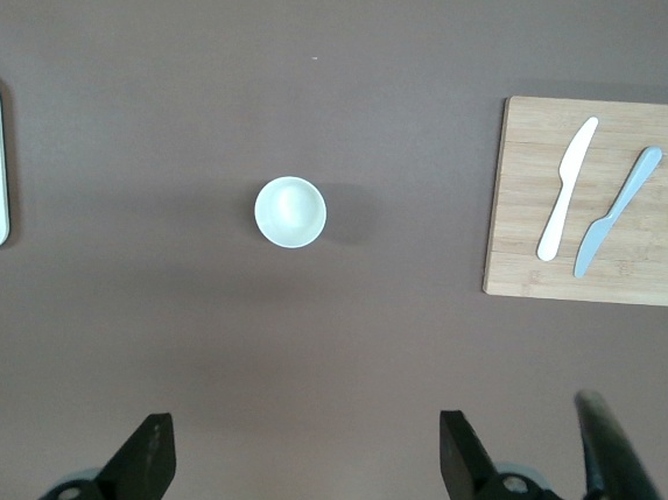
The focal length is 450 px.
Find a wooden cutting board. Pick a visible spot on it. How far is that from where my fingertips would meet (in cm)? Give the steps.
Where the fingertips would meet: at (306, 417), depth ≈ 16.4 cm
Wooden cutting board: at (642, 263), depth ≈ 54.7 cm
Ahead = object depth - fingertip depth = 54.7 - 16.4 = 38.3 cm
Right of the fingertips ≈ 38.6 cm
Down from the fingertips ≈ -4.7 cm
Straight-line distance = √(ahead² + right² + down²) = √(38.3² + 38.6² + (-4.7)²) = 54.6 cm
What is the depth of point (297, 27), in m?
0.521
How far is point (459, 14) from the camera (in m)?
0.513
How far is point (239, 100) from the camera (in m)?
0.539
